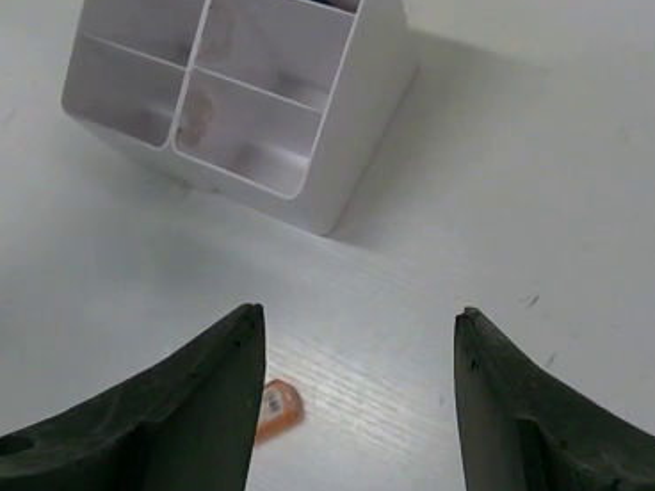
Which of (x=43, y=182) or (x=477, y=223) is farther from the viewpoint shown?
(x=43, y=182)

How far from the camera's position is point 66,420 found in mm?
89

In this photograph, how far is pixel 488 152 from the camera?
44.5cm

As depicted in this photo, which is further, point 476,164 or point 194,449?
point 476,164

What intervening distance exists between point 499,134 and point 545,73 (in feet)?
0.173

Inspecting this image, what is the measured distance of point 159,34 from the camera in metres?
0.517

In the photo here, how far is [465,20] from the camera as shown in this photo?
482mm

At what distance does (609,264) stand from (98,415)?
1.196 ft

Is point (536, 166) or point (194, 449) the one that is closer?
point (194, 449)

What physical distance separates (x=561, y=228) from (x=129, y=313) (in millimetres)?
290

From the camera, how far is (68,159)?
54.7 cm

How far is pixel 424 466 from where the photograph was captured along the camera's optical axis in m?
0.394

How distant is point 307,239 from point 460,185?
0.106m

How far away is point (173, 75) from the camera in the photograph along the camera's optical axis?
44.2cm

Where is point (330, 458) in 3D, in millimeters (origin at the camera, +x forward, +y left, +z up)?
(412, -2, -124)

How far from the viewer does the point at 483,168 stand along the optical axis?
443 millimetres

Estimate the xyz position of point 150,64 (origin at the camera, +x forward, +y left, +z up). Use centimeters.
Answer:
(44.5, 11.0, 11.3)

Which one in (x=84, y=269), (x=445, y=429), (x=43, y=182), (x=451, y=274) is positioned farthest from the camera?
(x=43, y=182)

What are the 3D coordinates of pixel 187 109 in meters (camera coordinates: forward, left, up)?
(0.428, 0.084, 0.082)

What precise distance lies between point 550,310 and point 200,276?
0.230m

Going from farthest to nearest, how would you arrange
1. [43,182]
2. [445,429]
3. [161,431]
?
1. [43,182]
2. [445,429]
3. [161,431]

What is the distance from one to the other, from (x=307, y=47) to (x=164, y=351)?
0.712 feet

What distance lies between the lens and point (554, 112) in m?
0.440
